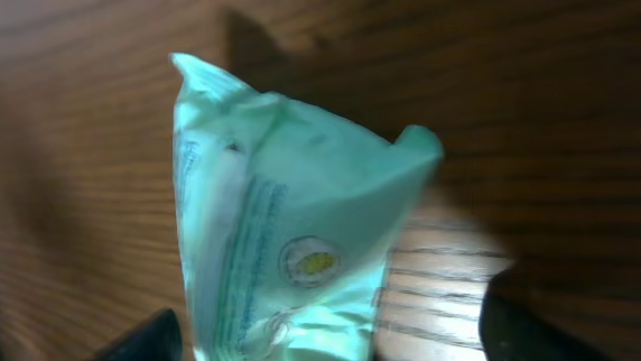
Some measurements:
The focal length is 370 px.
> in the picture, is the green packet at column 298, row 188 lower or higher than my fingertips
higher
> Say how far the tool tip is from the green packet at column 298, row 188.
4.0 centimeters
